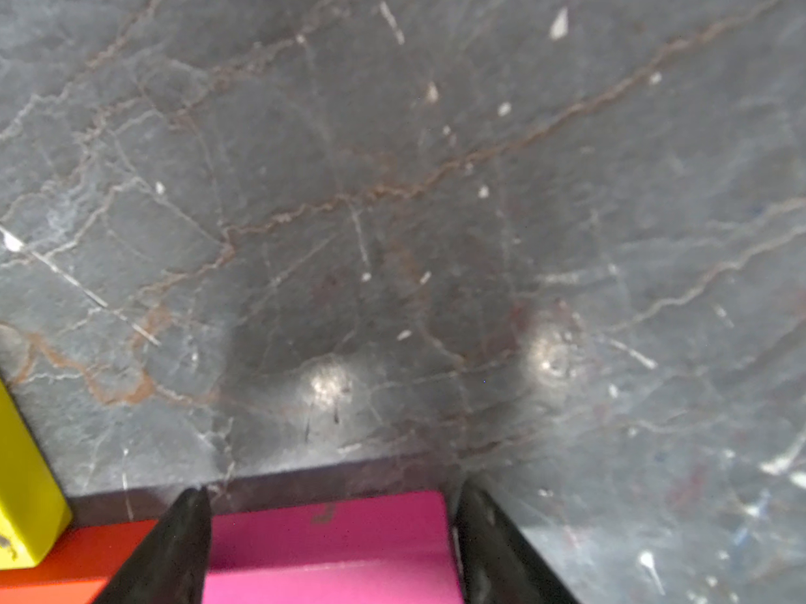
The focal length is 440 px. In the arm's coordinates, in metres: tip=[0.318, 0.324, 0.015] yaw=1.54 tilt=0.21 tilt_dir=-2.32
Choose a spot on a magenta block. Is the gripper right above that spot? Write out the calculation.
Magenta block: pixel (331, 571)
Going straight down, the gripper lands at: (345, 508)
Gap right in the image ≈ -0.002 m
Gap up in the image ≈ -0.005 m
Image right, in the arm's axes = (cos(yaw), sin(yaw)) = (cos(1.54), sin(1.54)) = (0.031, 1.000)
Image up, in the arm's axes = (-sin(yaw), cos(yaw)) = (-1.000, 0.031)
Move = gap right * image right + gap up * image up = -0.002 * (0.031, 1.000) + (-0.005) * (-1.000, 0.031) = (0.005, -0.002) m
Goal = tip + move = (0.318, 0.324) + (0.005, -0.002) = (0.323, 0.322) m
Distance to move = sqrt(0.005^2 + (-0.002)^2) = 0.005 m
Lined up (within 0.02 m)? 0.005 < 0.02, so yes
